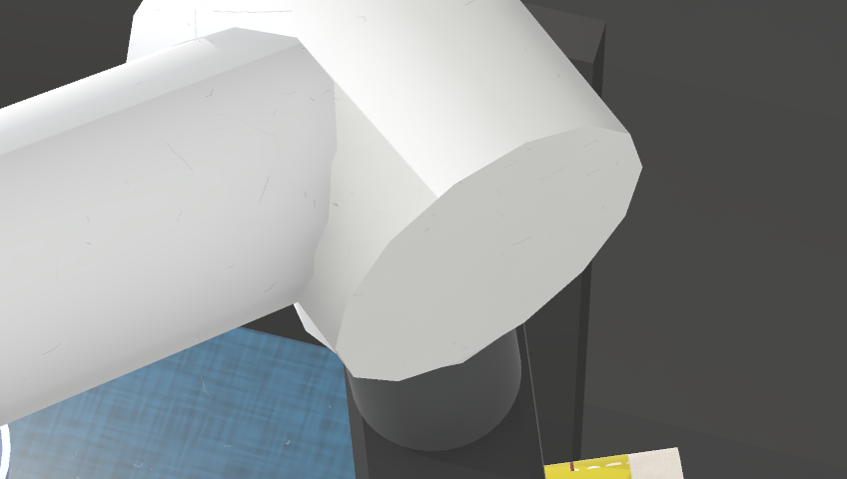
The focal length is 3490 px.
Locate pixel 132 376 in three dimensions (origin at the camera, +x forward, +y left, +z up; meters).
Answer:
(1.411, 0.118, -0.056)

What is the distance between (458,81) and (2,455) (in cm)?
55.2

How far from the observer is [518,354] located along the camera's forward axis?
930 millimetres

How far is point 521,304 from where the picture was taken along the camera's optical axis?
833 millimetres

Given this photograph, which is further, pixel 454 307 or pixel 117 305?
pixel 454 307

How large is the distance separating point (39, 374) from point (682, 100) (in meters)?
1.470

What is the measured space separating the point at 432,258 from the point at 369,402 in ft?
0.451

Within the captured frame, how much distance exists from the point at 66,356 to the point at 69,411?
2.164ft

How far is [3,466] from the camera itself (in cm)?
129.0

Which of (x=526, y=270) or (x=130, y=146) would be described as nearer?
(x=130, y=146)

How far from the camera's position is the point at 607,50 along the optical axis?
7.252ft

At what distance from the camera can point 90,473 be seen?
1.390 m

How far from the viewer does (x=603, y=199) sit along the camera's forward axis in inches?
32.07

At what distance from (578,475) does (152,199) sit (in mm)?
304

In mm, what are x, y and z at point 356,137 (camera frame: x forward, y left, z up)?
(776, 15, 23)

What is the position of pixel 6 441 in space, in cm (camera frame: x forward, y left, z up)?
(129.5, 15.5, -7.5)

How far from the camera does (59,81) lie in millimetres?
1459

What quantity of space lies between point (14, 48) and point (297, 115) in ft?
2.256

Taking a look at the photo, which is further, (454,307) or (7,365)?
(454,307)

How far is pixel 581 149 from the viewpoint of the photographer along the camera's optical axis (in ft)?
2.585

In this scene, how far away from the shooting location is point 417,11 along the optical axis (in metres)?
0.787
